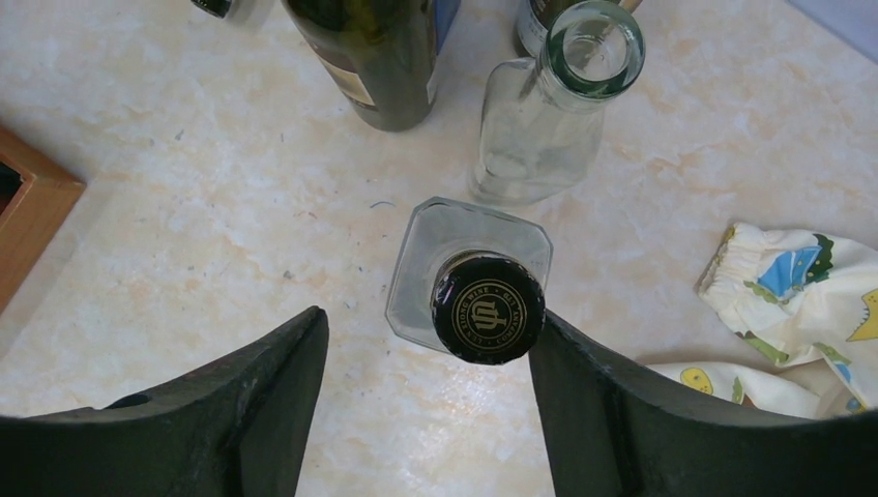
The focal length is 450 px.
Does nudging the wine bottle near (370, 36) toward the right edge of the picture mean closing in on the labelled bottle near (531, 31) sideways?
yes
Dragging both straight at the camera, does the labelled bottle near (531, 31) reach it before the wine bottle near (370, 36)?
no
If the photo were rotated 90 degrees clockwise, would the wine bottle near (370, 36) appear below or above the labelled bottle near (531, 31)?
above
